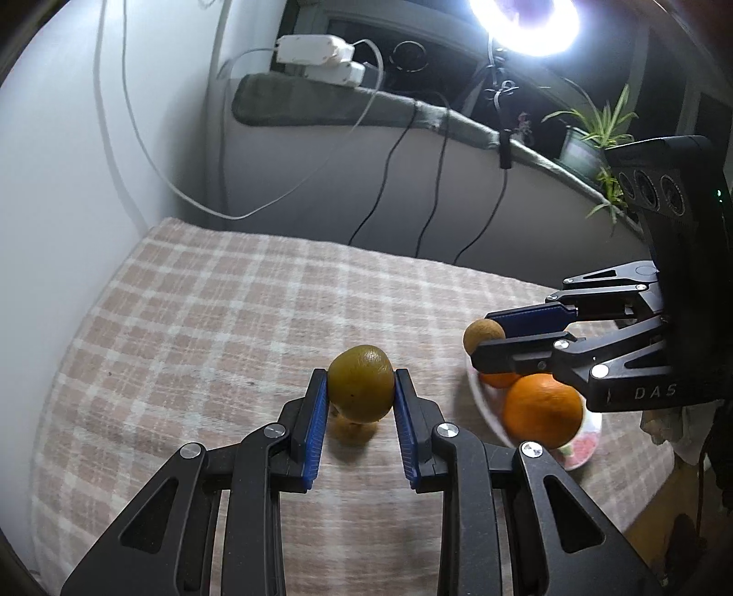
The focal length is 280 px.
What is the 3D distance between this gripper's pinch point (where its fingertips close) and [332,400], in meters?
0.021

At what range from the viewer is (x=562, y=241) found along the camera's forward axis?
0.493 metres

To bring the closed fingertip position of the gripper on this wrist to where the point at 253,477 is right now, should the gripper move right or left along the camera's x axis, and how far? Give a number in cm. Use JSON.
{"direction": "left", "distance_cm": 2.7}

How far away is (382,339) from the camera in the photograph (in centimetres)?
25.7

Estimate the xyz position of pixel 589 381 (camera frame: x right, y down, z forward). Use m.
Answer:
(0.088, 0.030, 0.079)

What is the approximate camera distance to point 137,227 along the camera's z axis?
0.840 feet

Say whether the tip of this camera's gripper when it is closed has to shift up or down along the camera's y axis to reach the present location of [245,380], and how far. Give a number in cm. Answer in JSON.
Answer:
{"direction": "down", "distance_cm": 2.2}

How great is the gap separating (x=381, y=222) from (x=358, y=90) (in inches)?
9.13

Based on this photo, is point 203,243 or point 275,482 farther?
point 203,243

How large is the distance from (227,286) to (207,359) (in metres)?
0.087

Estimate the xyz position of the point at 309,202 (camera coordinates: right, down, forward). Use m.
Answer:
(-0.089, -0.172, 0.453)

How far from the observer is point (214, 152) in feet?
1.252

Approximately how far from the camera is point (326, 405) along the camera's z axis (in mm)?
115

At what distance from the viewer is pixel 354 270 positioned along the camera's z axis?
31.8 cm

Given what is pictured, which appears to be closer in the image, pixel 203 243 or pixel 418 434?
pixel 418 434

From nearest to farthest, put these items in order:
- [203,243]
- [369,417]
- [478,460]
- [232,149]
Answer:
1. [478,460]
2. [369,417]
3. [203,243]
4. [232,149]

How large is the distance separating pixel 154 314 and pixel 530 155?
587mm

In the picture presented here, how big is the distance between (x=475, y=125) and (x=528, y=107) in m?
0.912

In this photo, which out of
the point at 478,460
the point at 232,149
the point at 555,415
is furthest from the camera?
the point at 232,149

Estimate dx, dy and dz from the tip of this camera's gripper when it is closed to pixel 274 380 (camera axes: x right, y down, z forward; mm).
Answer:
(-66, 23, 72)

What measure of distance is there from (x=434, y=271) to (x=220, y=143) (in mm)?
401

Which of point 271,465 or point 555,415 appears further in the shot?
point 555,415

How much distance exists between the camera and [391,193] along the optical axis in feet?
1.444

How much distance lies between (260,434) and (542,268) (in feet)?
2.142

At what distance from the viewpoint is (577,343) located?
99mm

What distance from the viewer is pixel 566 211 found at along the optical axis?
1.457 ft

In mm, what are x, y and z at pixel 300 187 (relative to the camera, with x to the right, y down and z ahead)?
(-101, -194, 435)
